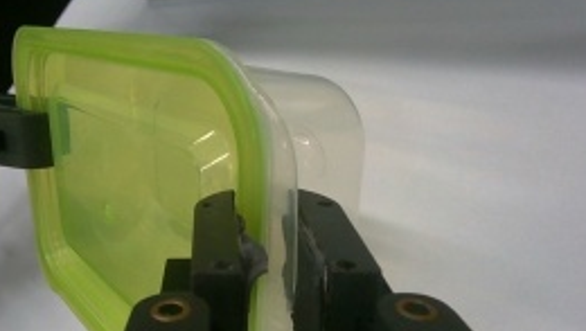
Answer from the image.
Operator: Please identify which of the surface at (116, 52) and the surface at (192, 3) is nearest the camera. Answer in JSON.
Robot: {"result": "surface at (116, 52)"}
Operator: Is the surface at (584, 32) at less than 39cm from the camera? Answer in JSON.
Robot: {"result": true}
Operator: Compare the surface at (388, 21) with the surface at (264, 323): which one is closer to the camera? Answer in JSON.
Robot: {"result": "surface at (264, 323)"}
Operator: camera to the surface at (573, 142) distance pls
I need it in cm. Answer in JSON.
Robot: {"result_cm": 15.9}
Operator: What's the depth to the surface at (208, 28) in cm? Answer in JSON.
Robot: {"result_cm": 31.0}
